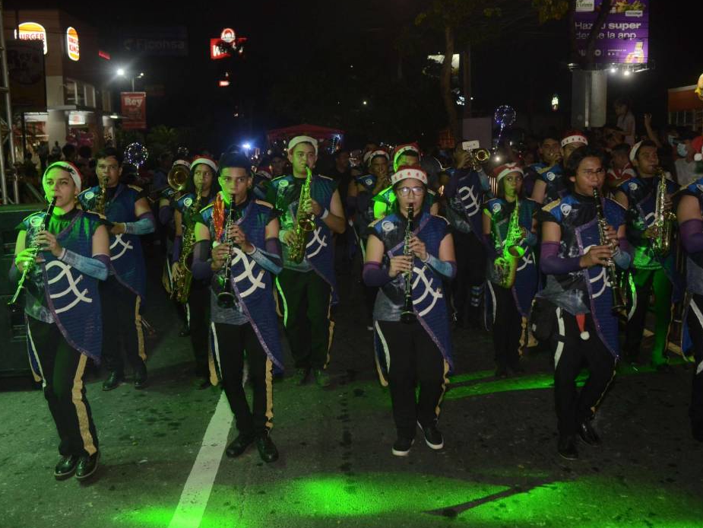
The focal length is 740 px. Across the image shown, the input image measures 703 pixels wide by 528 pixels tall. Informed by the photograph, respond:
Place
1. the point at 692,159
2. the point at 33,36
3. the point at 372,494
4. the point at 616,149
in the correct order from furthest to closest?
the point at 33,36
the point at 616,149
the point at 692,159
the point at 372,494

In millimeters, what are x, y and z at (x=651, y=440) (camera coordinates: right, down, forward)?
(2195, 1286, 5382)

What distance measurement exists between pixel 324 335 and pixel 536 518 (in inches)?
126

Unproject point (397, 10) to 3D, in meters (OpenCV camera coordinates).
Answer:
(1.92, -10.67, 31.07)

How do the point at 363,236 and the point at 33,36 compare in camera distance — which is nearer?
the point at 363,236

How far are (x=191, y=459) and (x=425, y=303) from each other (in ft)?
6.63

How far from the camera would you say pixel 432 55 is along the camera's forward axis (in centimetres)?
4459

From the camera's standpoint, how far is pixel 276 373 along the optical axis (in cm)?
549

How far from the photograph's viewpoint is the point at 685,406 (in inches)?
239

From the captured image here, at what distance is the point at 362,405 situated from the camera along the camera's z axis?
6435mm

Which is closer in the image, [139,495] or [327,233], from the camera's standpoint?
[139,495]

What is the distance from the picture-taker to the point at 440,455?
17.3ft

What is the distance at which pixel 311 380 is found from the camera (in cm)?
723

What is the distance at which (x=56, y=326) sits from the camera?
4923 mm

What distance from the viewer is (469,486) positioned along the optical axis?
4.74 metres

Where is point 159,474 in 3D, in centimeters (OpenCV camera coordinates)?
(-131, 143, 509)

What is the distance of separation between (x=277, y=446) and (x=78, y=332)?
166 cm

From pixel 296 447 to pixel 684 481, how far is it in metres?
2.66

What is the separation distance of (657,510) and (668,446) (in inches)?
42.2

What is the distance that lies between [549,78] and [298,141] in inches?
1668

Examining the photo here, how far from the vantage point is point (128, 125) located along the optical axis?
130ft

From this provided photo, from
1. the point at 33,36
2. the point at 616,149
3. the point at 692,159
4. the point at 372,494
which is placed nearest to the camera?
the point at 372,494

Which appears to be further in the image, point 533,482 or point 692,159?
point 692,159
